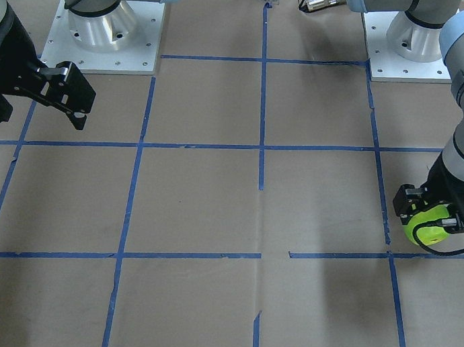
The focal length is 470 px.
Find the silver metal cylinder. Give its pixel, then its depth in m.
(325, 0), 1.177 m
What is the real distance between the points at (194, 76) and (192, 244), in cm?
40.5
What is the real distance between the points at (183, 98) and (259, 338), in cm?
54.6
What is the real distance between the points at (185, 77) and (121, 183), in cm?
29.1
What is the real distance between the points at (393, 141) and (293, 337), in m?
0.458
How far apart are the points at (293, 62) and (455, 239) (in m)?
0.540
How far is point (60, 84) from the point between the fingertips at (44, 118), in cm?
11.6
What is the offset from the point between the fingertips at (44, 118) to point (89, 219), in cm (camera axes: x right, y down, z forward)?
-7.4, 14.5, 29.2
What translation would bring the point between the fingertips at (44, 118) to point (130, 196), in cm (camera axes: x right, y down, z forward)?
-0.9, 10.5, 32.4
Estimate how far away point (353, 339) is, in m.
0.784
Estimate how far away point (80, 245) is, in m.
0.844
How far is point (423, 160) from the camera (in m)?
0.973
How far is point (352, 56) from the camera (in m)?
1.113
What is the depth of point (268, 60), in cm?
108.9
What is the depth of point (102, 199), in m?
0.896
